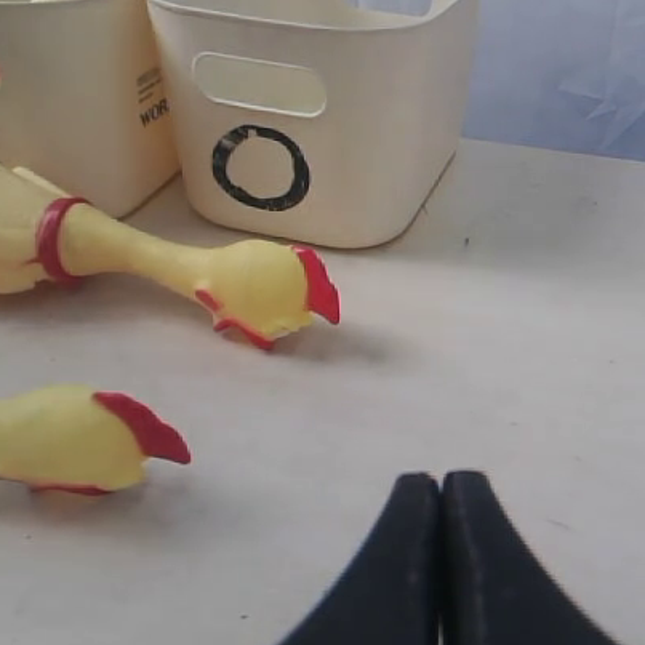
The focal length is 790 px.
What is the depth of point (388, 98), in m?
0.45
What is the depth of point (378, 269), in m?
0.50
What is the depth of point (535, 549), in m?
0.33
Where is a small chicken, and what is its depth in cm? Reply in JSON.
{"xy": [71, 439], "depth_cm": 29.9}
